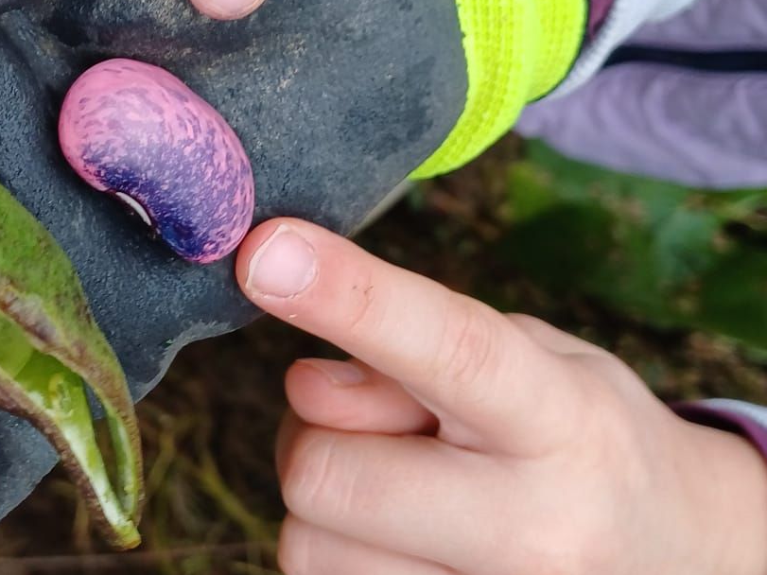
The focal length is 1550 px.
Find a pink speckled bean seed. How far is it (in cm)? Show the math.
Position in the image: (160, 155)
Edges: (77, 78), (243, 236)
Apparent span = √((243 - 77)² + (236 - 78)²) = 229 px
Actual span ≈ 2.6 cm
Depth = focal length × actual span / apparent span = 1550 × 2.6 / 229 = 17.6 cm
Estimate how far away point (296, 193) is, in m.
0.200
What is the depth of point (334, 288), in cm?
19.3
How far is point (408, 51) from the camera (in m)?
0.203
